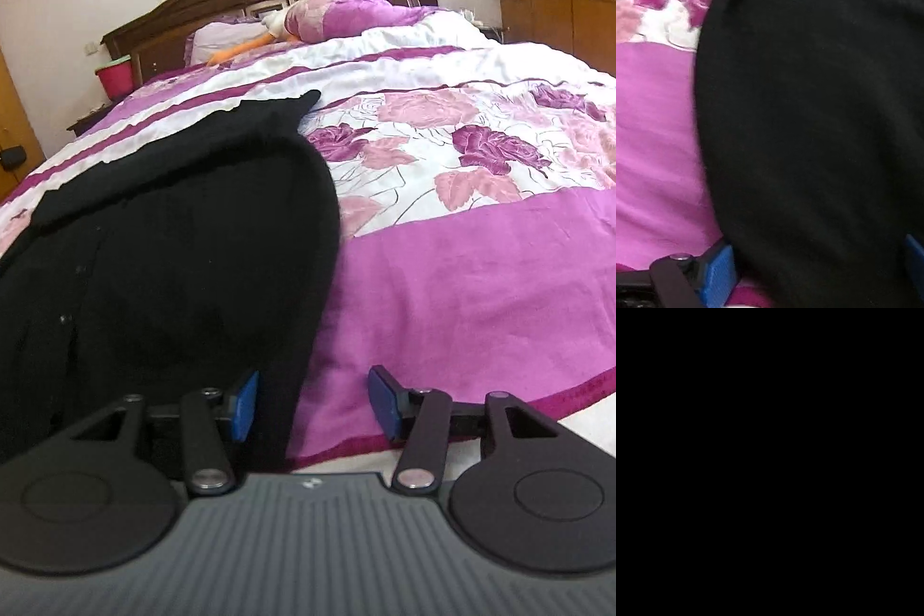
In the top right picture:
the spot at (868, 185) distance from lens	15 cm.
the black button-front cardigan at (903, 85) vs the spot at (801, 289) farther	The black button-front cardigan at (903, 85).
farther item, the spot at (670, 7) vs the spot at (851, 229)	The spot at (670, 7).
the black button-front cardigan at (903, 85) ↔ the spot at (782, 9) distance	8 cm.
the spot at (708, 269) z-depth	11 cm.
range to the spot at (666, 63)	19 cm.
the spot at (782, 9) depth (from camera)	21 cm.
3D dist the spot at (708, 269) to the spot at (670, 7)	17 cm.
